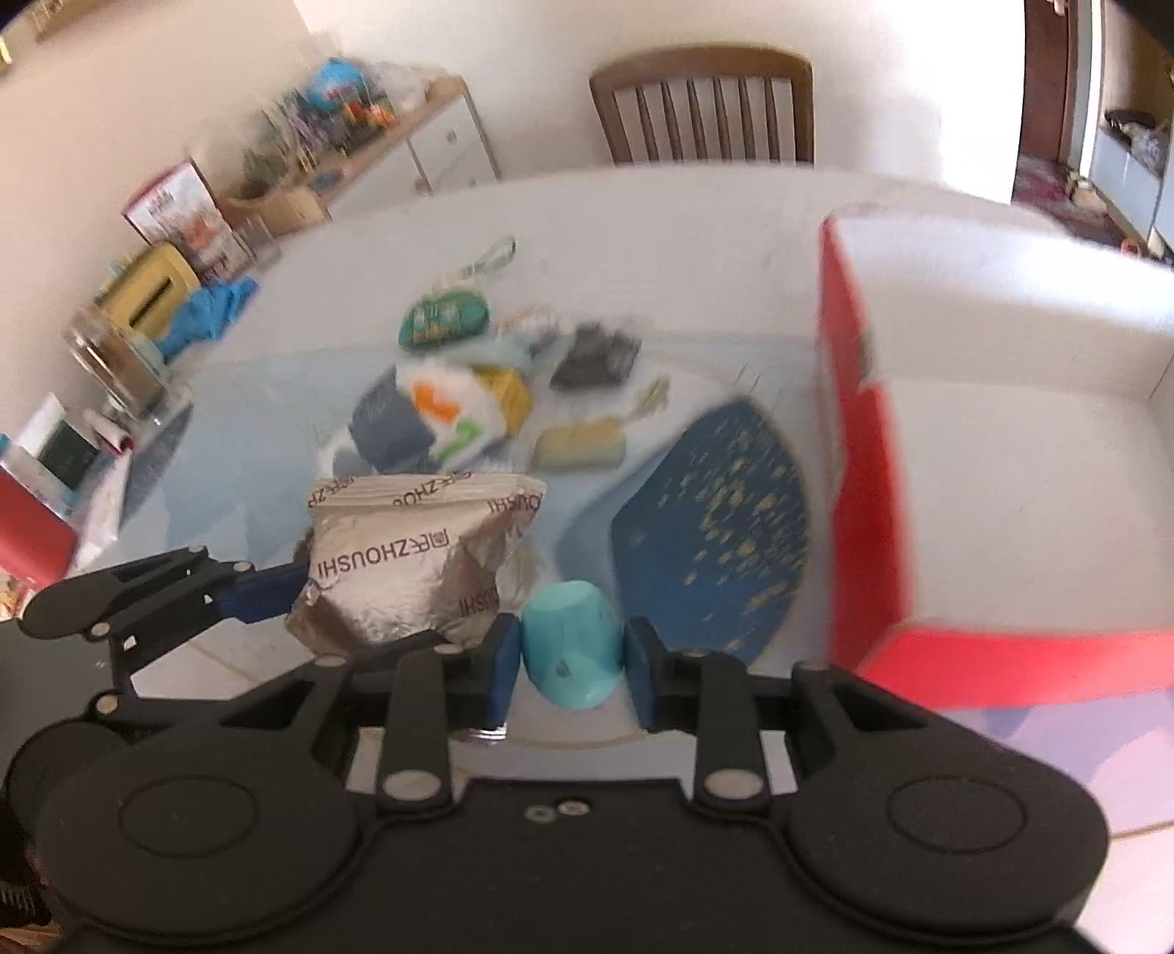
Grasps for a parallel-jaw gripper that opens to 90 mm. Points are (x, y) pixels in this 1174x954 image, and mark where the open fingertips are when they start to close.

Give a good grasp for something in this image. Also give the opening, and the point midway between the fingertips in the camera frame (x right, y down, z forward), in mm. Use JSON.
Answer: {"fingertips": [[573, 488], [594, 418]], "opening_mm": 51, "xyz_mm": [6, -29, 317]}

